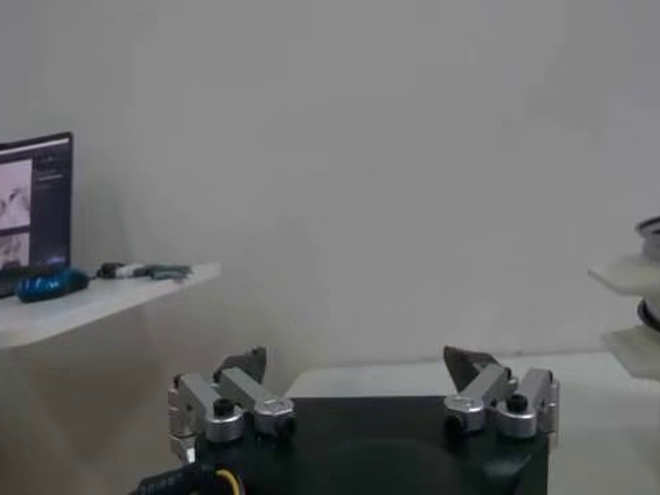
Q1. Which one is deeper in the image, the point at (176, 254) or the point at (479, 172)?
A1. the point at (176, 254)

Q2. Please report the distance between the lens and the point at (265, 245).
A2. 0.784 metres

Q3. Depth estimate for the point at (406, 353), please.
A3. 0.741 metres

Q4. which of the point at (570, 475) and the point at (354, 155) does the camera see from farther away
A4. the point at (354, 155)

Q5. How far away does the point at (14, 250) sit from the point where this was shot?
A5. 0.747 metres

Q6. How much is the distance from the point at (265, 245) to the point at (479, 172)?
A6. 0.378 metres

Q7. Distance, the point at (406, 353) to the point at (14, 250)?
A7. 0.688 metres

